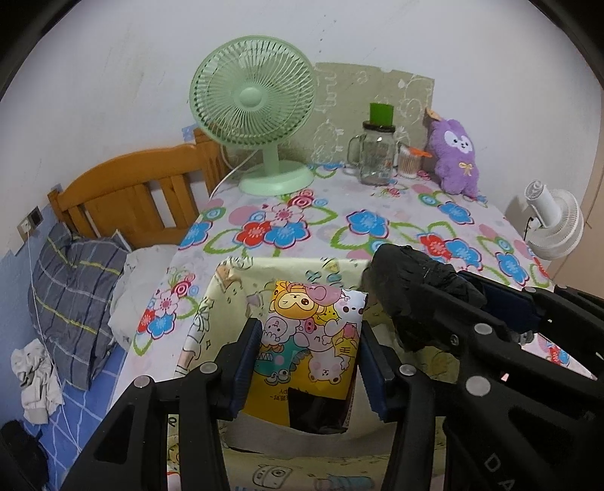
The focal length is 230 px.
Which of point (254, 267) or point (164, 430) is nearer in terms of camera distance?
point (164, 430)

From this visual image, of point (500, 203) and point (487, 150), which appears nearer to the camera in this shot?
point (487, 150)

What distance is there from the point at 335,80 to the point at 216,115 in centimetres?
32.6

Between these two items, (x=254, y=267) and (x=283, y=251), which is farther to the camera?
(x=283, y=251)

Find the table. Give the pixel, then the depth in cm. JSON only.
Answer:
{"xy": [396, 212], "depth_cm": 40.9}

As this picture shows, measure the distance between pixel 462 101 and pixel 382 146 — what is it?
351mm

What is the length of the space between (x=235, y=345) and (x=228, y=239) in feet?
0.98

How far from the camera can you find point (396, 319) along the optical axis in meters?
0.13

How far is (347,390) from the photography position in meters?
0.09

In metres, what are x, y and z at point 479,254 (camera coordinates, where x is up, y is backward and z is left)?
(0.016, -0.318, -0.303)

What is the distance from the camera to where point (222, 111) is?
0.30 m

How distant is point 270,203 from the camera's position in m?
0.44

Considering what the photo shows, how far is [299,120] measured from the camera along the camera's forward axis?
355mm

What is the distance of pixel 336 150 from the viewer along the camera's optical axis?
0.57 metres

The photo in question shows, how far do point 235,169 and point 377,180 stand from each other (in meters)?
0.37

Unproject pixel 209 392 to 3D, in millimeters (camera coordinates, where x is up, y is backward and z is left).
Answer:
(-44, -67, 33)

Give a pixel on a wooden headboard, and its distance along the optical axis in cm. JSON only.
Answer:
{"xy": [128, 204], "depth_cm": 62.5}

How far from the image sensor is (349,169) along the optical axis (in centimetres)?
56.3

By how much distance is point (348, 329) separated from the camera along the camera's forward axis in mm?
106
